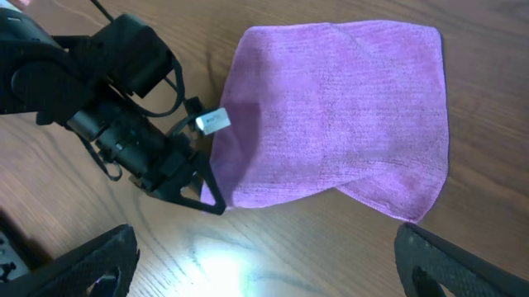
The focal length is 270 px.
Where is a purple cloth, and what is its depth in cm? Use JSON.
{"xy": [333, 101], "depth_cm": 36.5}
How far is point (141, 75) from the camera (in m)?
0.267
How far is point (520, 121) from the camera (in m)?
0.300
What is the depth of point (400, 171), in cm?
31.5
